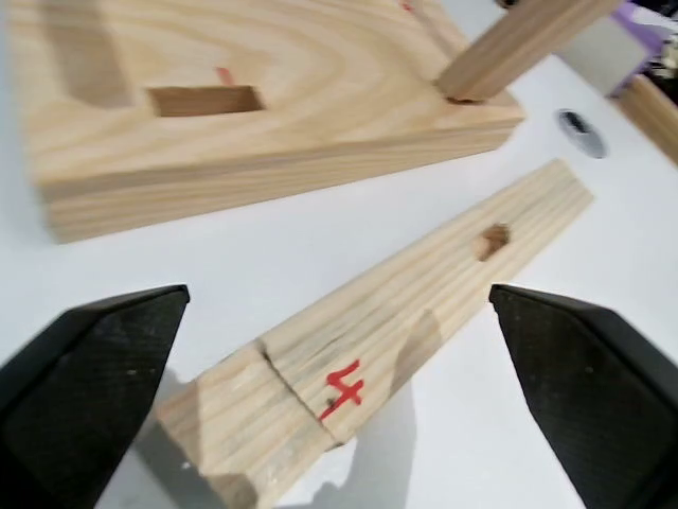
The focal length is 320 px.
In the real scene, the point at 418,310 and the loose leg located at 393,350 are separated by 2.4 centimetres, point to point.
The distance between the lens and the loose leg located at 393,350 is 12.9 centimetres.
Relative to the camera, the point at 246,263 sits at a depth of 14.5 centimetres.
Comparing the point at 404,406 with the point at 252,392, the object at greater depth is the point at 404,406.
From the lens, the point at 124,133 is about 11.6 centimetres away.
The distance from the camera to the point at 521,194 is 21.0 centimetres.
Between the point at 418,310 and the point at 577,139, the nearer to the camera turns out to be the point at 418,310.
